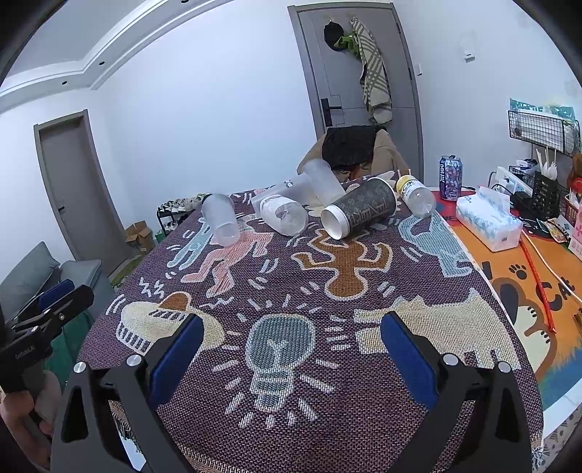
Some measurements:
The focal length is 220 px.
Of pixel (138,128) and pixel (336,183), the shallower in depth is pixel (336,183).
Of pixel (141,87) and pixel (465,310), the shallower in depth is pixel (465,310).
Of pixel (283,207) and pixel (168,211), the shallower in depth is pixel (283,207).
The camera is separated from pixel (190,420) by 16.3 cm.
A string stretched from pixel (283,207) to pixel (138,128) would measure 243.9 cm.
